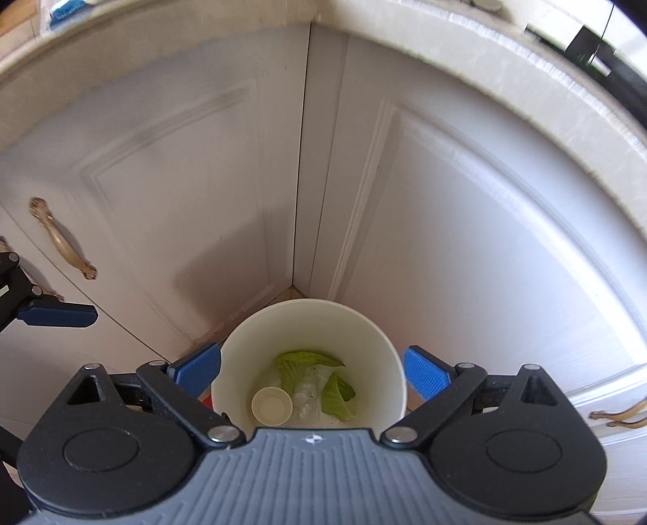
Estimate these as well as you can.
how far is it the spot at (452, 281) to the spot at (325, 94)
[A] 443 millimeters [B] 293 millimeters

[B] 293 millimeters

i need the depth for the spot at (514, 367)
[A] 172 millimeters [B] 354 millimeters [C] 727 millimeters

[B] 354 millimeters

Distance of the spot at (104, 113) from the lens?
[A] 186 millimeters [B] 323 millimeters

[A] 186 millimeters

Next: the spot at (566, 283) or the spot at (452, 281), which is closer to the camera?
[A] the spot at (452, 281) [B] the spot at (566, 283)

[B] the spot at (566, 283)

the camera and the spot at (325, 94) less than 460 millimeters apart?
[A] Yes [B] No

[A] Yes

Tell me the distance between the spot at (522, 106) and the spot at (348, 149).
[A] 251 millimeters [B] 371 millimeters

[A] 251 millimeters

